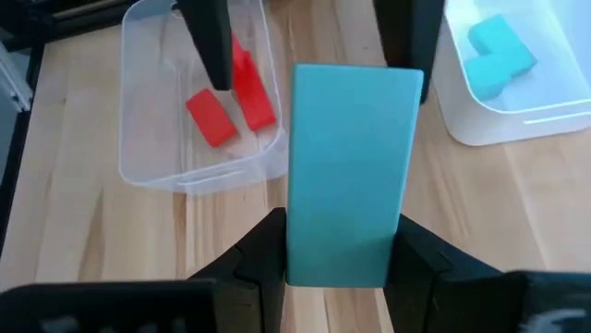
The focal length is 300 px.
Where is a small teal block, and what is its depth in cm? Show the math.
Pixel: (487, 72)
Endpoints: (481, 55), (495, 97)
Span in the image = sqrt((495 - 481)**2 + (97 - 55)**2) = 44 px
Physical span ~ 4.2 cm
Depth = focal length * physical span / span in the image = 300 * 4.2 / 44 = 28.6 cm
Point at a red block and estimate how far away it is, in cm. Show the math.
Pixel: (204, 105)
Endpoints: (198, 125), (224, 109)
Span in the image = sqrt((224 - 198)**2 + (125 - 109)**2) = 31 px
Physical span ~ 3.3 cm
Depth = focal length * physical span / span in the image = 300 * 3.3 / 31 = 31.9 cm
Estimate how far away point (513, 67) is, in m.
0.275
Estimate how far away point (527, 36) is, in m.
0.299
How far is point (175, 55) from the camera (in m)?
0.379
